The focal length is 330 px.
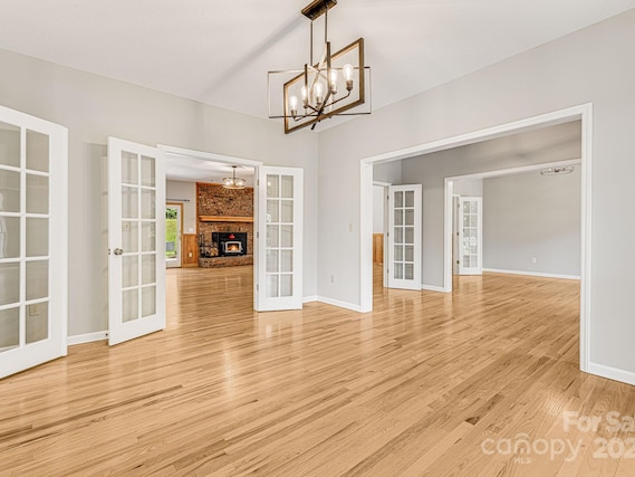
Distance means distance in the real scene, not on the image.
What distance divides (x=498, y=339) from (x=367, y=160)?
2.79 m

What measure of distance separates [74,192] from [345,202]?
3357 millimetres

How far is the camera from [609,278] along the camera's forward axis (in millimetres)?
2578

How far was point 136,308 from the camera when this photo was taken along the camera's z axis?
12.0ft

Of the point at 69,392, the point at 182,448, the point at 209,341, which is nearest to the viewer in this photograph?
the point at 182,448

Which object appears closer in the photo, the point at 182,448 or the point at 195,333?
the point at 182,448

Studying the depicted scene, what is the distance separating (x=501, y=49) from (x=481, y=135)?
77cm

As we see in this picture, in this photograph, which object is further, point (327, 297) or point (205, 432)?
point (327, 297)

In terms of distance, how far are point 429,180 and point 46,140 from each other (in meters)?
5.99

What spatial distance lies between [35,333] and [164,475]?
221cm

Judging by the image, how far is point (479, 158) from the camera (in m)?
5.89

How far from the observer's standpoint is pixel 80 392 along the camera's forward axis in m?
2.38

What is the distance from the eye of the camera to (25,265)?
9.21 feet

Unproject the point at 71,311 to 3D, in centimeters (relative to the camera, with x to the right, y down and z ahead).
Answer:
(-254, 75, 341)

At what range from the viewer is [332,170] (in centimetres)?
527

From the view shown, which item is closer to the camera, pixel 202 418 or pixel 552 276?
pixel 202 418

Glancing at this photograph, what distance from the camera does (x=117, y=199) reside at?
3.41 metres

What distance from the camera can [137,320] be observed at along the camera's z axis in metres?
3.63

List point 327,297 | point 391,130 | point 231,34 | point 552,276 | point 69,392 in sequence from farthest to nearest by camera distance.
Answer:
point 552,276, point 327,297, point 391,130, point 231,34, point 69,392

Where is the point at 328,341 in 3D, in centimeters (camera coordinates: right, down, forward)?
(12, 110, 350)

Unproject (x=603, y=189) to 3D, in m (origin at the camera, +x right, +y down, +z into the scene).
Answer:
(2.31, -0.40, 2.61)

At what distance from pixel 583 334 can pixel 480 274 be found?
6.46m

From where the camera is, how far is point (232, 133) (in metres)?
4.62
